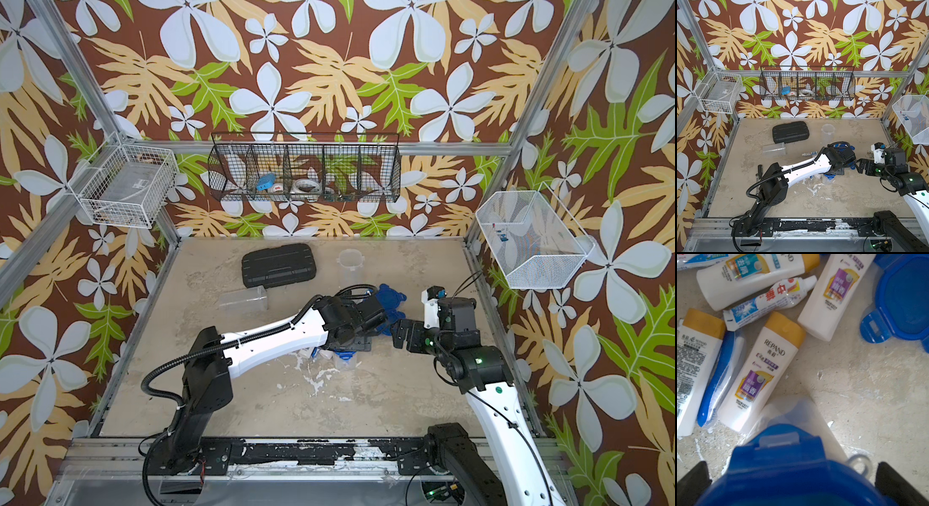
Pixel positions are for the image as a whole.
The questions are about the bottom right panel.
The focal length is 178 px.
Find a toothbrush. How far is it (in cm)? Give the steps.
Pixel: (718, 377)
Edge pixels: (707, 424), (740, 331)
Apparent size = √((740 - 707)² + (424 - 331)²) = 99 px
Physical size ≈ 9.9 cm
Distance from the camera = focal length × physical size / apparent size = 178 × 9.9 / 99 = 17.8 cm
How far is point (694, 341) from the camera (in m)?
0.172
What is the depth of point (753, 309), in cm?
17.5
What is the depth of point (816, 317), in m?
0.173
